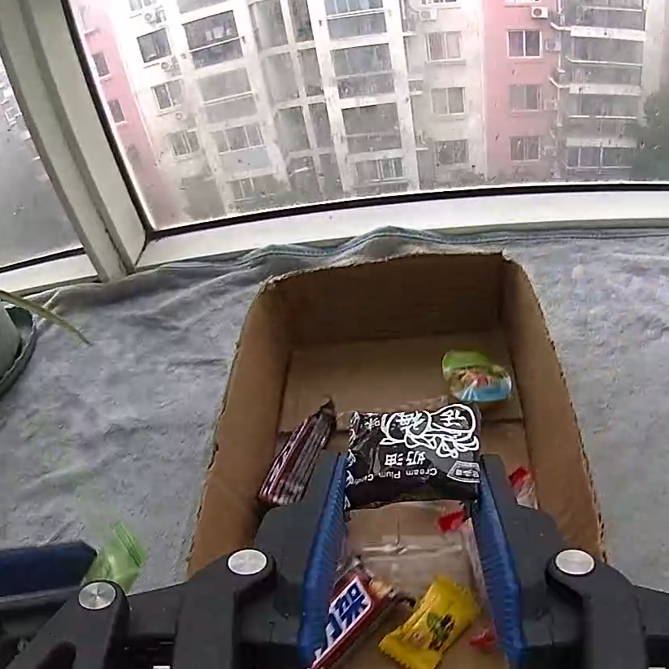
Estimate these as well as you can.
[request] How wide does the black candy packet measure? (Unit: inches) Just the number.
[reply] 1.3
[request] What's nearer the camera in this picture, the cardboard box or the black candy packet?
[reply] black candy packet
